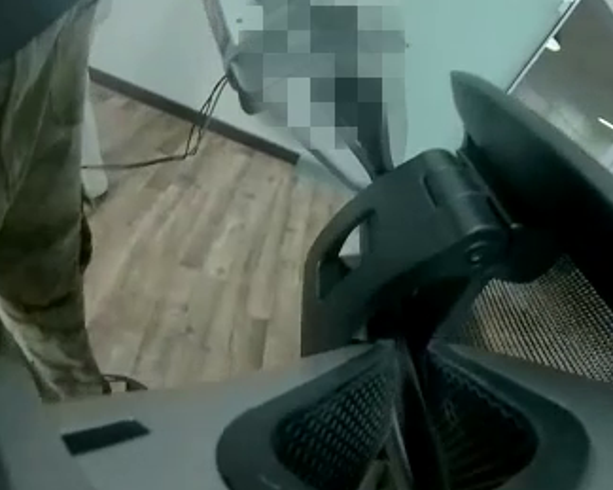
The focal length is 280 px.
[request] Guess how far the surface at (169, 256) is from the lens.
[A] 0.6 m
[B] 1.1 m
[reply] B
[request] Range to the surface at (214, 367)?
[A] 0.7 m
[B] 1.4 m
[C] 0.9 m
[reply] C
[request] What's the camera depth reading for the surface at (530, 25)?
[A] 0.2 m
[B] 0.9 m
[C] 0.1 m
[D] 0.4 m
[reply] B
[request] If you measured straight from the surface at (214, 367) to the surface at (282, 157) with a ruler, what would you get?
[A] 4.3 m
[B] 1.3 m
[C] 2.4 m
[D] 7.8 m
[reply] B
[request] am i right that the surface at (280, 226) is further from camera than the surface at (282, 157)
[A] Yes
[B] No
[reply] B
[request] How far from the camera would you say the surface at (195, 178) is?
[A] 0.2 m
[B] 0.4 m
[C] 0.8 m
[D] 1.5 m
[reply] D
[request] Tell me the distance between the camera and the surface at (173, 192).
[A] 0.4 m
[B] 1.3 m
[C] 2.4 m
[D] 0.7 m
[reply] B
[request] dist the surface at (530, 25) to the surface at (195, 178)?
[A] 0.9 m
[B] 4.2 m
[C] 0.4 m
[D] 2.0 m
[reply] D
